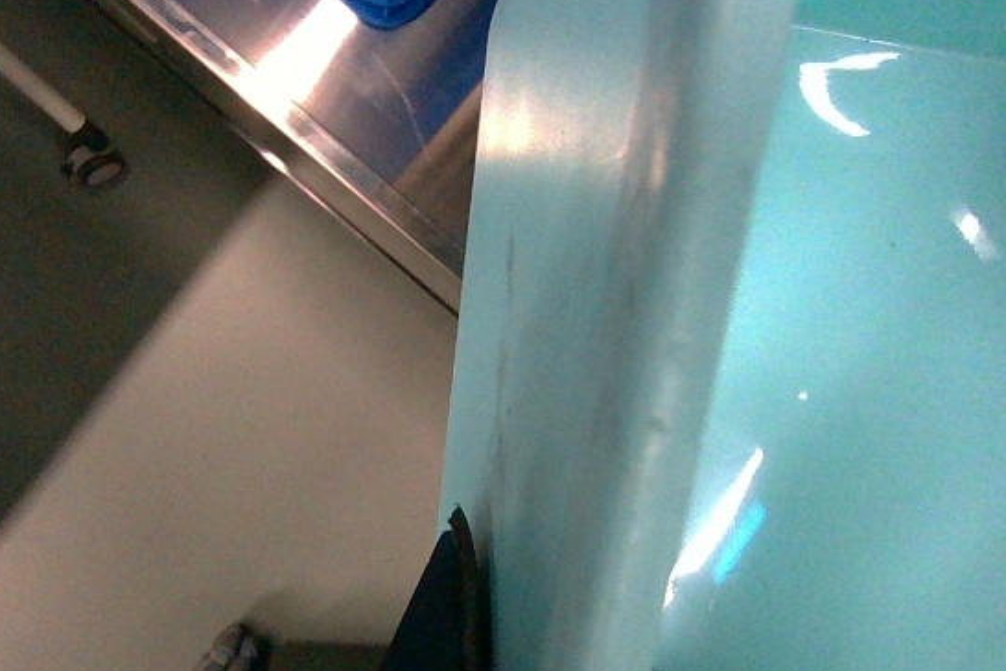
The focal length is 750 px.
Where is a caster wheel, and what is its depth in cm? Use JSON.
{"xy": [94, 164], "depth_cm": 93.5}
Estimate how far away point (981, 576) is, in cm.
15.9
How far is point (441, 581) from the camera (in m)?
0.083
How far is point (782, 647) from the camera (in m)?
0.159
